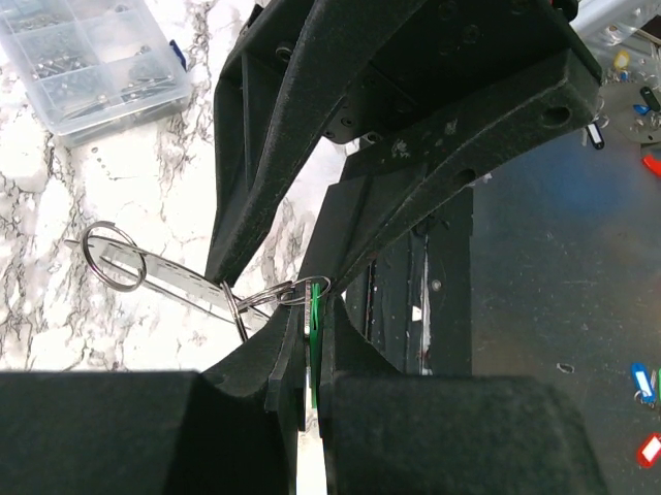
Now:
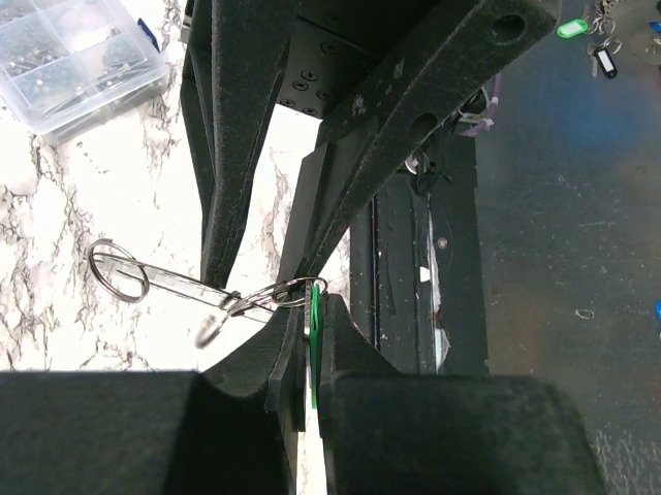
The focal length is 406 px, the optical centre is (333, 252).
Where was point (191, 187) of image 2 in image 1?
[199, 203]
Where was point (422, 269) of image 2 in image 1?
[415, 308]
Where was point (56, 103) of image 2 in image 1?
[78, 108]
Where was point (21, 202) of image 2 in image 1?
[27, 199]
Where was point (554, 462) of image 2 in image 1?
on the gripper
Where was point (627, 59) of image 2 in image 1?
[613, 134]
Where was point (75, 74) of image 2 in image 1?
[101, 83]
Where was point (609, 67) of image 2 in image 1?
[598, 139]
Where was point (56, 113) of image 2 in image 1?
[77, 117]
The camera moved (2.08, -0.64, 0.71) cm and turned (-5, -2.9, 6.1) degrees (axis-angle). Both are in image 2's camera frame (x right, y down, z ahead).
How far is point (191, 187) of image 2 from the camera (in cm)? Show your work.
In image 1: (199, 203)
Lens distortion: small
With the camera's turn undone = (199, 203) rotated by (5, 2.9, -6.1) degrees = (214, 181)
Shift in x = 214 − 191 = 23 px
Pixels from centre = 214 − 333 = -119 px
Depth = (focal length × move right − pixels from centre × move ahead) ÷ shift = (406 × 2.08 − (-119) × 0.71) ÷ 23 = (844.48 − (-84.49)) ÷ 23 = 928.97 ÷ 23 = 40.4 cm
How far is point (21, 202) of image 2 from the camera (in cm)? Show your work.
In image 1: (27, 199)
Lens distortion: small
With the camera's turn undone = (27, 199) rotated by (5, 2.9, -6.1) degrees = (49, 196)
Shift in x = 49 − 21 = 28 px
Pixels from centre = 49 − 333 = -284 px
Depth = (focal length × move right − pixels from centre × move ahead) ÷ shift = (406 × 2.08 − (-284) × 0.71) ÷ 28 = (844.48 − (-201.64)) ÷ 28 = 1046.12 ÷ 28 = 37.4 cm
